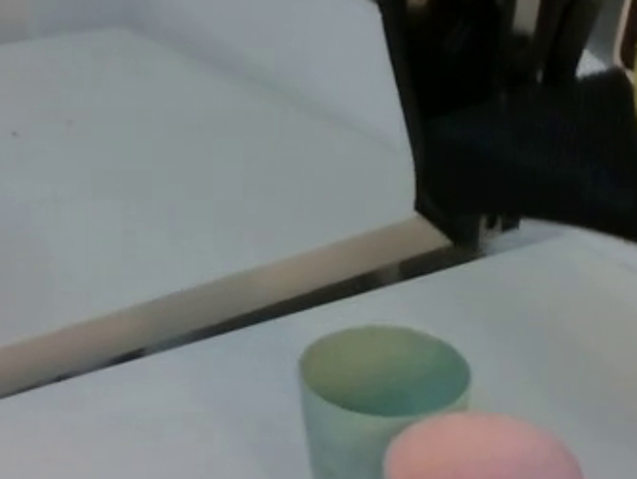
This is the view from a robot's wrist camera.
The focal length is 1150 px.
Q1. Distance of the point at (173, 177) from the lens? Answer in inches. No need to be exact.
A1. approx. 37in

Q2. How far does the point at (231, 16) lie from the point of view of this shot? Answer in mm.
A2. approx. 1142mm

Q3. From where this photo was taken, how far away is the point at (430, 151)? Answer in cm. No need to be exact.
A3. approx. 25cm

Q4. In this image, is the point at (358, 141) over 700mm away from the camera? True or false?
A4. true

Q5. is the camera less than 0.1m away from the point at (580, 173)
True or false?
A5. false

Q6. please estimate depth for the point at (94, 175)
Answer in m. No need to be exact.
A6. approx. 0.96m

